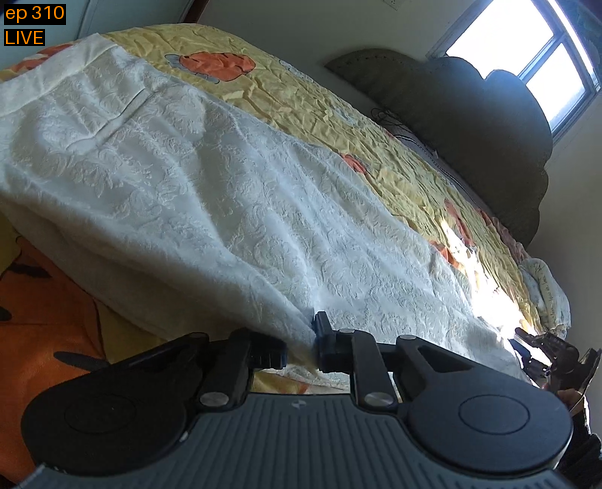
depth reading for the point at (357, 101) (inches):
51.2
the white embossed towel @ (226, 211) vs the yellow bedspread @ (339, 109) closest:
white embossed towel
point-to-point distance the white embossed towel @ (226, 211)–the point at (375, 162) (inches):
14.2
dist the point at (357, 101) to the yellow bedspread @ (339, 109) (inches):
36.1
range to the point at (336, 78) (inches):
48.5
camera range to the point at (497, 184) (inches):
59.2
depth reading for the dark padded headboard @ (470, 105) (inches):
47.8
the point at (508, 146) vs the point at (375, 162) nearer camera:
point at (375, 162)
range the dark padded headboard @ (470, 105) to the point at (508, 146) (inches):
15.9
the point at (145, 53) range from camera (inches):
10.2
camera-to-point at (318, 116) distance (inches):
17.3
